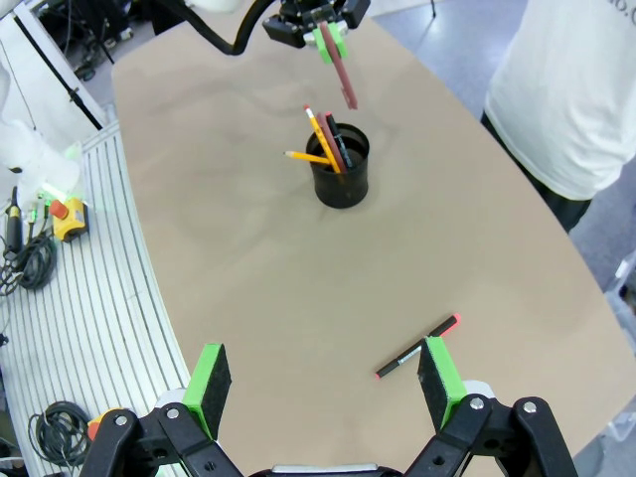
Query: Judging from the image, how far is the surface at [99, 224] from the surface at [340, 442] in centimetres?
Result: 70.0
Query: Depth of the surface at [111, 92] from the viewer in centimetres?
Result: 212.0
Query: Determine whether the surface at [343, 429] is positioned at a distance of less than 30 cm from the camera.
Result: No.
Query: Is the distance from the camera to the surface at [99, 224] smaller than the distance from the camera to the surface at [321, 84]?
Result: No.
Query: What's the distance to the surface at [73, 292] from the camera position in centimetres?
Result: 68.5
